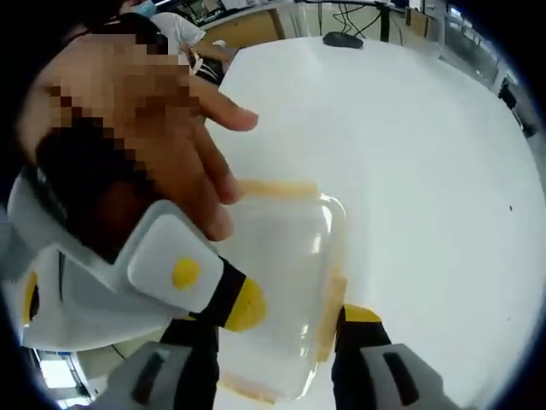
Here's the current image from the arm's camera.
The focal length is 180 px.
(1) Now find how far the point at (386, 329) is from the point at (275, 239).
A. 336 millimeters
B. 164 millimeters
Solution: B.
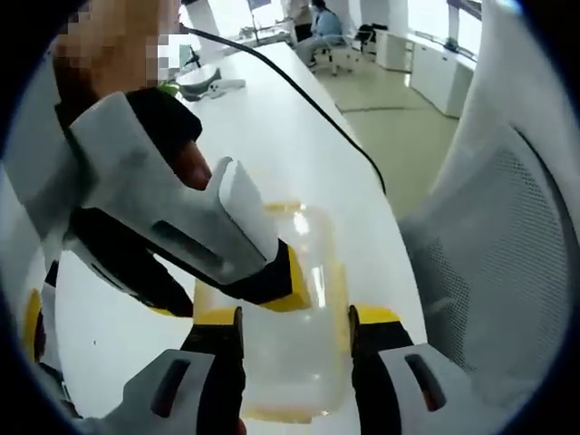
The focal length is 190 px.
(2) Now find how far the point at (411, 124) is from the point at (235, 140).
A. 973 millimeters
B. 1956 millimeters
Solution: B.
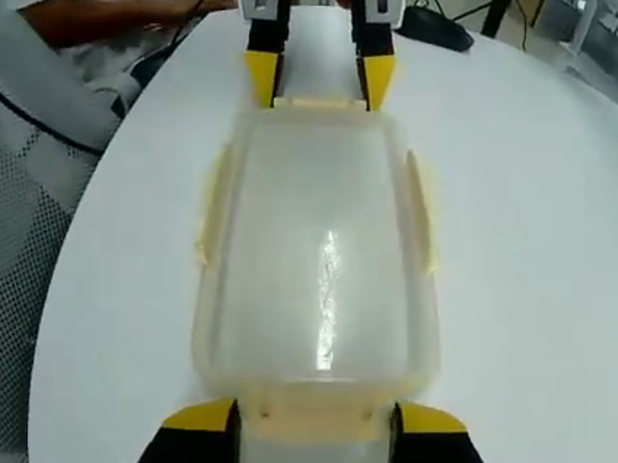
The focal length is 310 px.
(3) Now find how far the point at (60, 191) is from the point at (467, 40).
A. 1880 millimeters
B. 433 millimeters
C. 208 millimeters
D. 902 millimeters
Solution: B.
